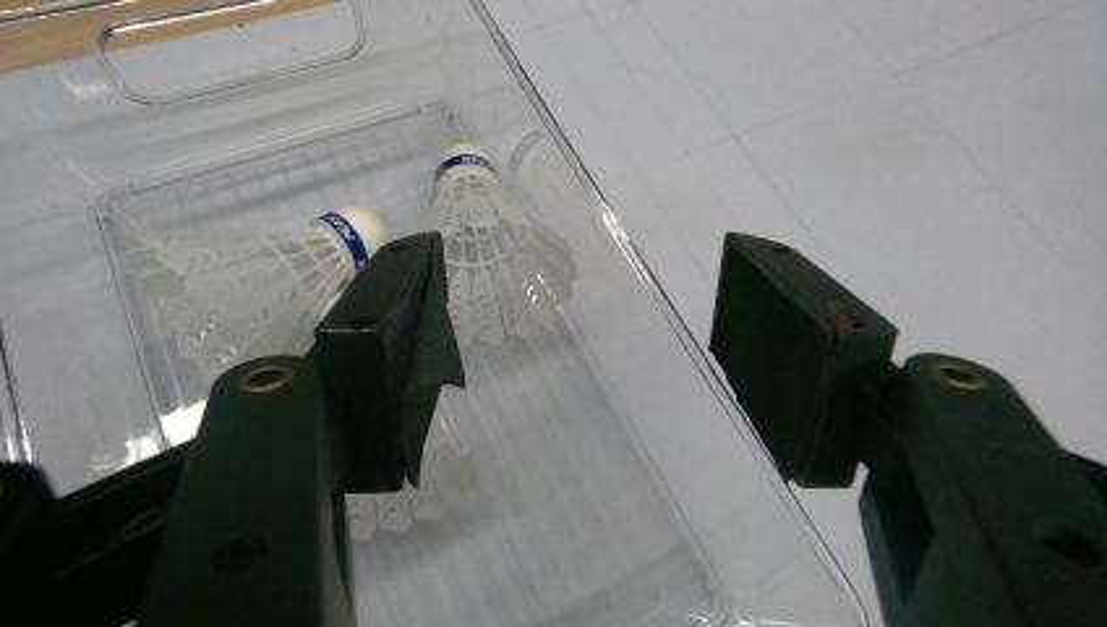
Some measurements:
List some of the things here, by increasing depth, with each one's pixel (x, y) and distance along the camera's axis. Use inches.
- white shuttlecock: [225, 299], 6.2 in
- white shuttlecock: [450, 476], 7.9 in
- clear plastic bin: [612, 479], 8.2 in
- white shuttlecock: [510, 275], 8.9 in

